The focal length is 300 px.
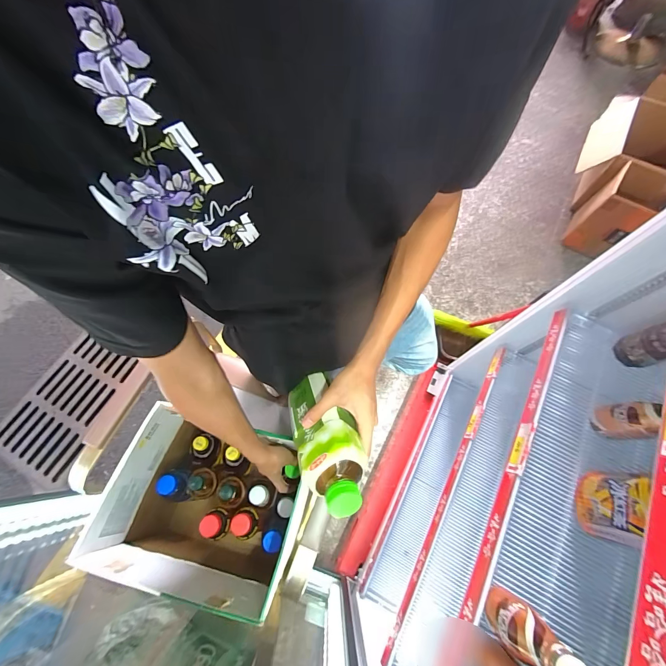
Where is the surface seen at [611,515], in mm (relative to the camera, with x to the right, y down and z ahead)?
(388, 254, 425)

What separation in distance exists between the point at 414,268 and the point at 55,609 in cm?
197.8

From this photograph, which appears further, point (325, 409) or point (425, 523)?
point (425, 523)

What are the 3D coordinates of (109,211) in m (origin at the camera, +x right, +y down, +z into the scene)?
(-0.120, -0.065, 0.164)

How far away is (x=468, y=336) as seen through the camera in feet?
5.282

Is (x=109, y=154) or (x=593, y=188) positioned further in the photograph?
(x=593, y=188)

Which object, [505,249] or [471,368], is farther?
[505,249]

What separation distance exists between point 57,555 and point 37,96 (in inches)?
83.69

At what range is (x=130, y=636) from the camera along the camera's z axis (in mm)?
1103

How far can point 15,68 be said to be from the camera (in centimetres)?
12.0

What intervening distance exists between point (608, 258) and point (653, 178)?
157.5cm

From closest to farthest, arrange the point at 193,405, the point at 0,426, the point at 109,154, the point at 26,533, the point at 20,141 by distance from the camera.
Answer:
the point at 20,141, the point at 109,154, the point at 193,405, the point at 26,533, the point at 0,426

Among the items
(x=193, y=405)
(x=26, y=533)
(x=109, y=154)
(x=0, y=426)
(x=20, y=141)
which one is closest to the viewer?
(x=20, y=141)

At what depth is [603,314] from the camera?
61.1cm

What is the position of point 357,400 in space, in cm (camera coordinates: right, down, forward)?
(3.5, 9.6, 43.4)

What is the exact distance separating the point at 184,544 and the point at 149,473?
21.8 centimetres

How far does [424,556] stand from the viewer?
0.690 meters

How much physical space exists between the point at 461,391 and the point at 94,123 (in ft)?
4.058

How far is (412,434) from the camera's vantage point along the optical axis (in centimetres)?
122.0

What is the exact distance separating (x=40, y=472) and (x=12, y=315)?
104.6 cm

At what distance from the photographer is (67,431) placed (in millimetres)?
1644

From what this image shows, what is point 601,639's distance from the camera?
444 mm

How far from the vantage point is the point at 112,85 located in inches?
5.30
